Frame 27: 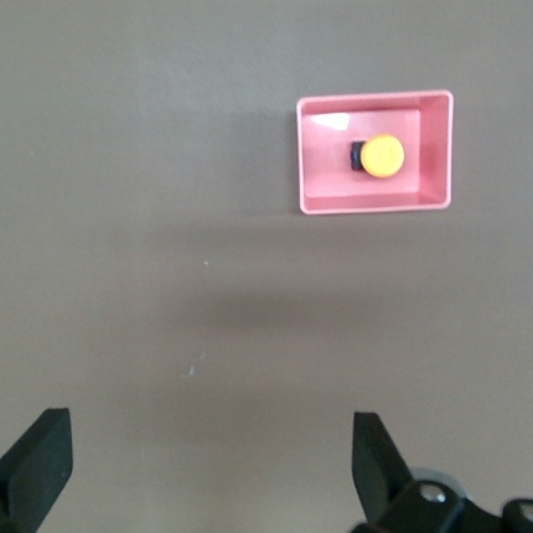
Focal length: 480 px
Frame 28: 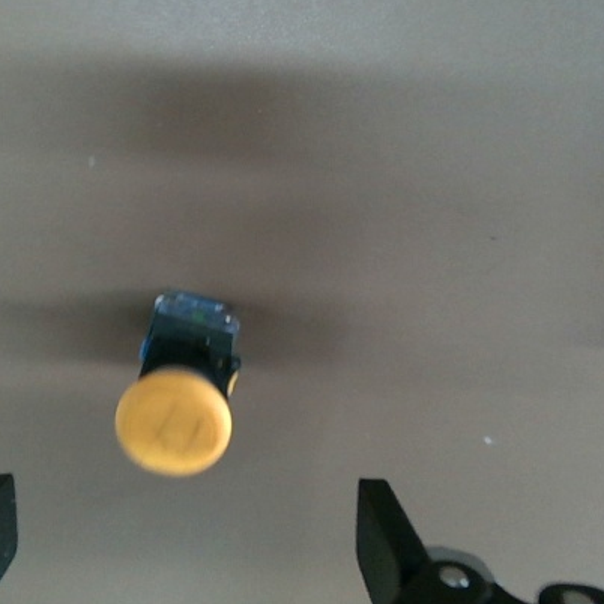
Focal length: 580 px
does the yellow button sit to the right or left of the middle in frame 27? right
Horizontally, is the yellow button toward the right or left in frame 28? left
